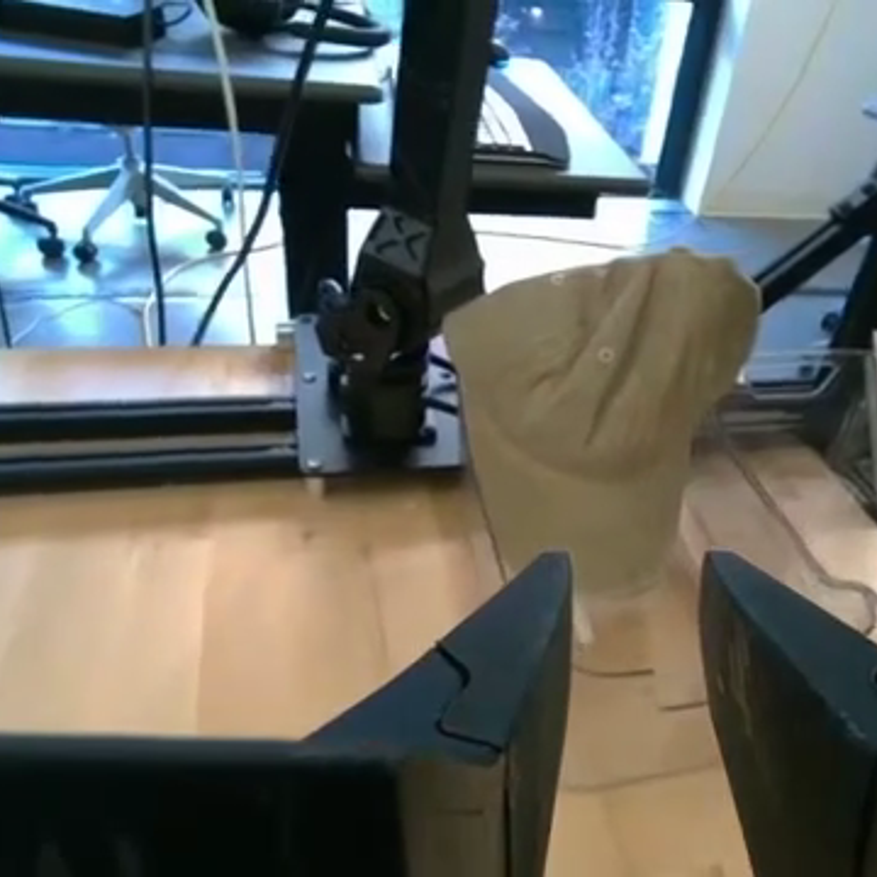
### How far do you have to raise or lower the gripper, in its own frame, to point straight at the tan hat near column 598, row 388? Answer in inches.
2.6 inches down.

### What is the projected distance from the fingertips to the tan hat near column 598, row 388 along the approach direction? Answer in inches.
13.0 inches.

